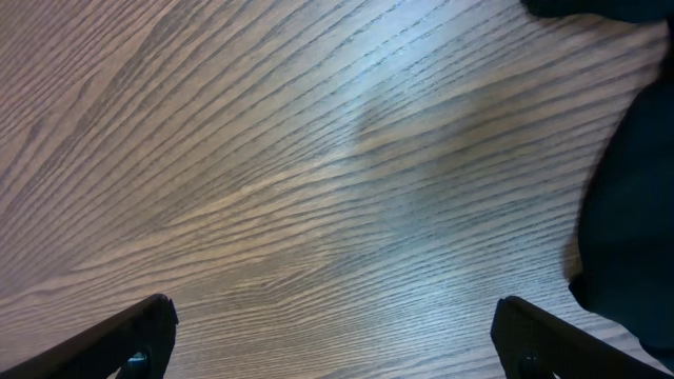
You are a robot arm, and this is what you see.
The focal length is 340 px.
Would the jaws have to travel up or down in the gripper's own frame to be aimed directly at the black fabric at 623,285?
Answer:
Go down.
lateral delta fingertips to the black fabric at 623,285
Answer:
Roughly 0.150 meters to the right.
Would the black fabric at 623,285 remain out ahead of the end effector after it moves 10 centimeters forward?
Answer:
nope
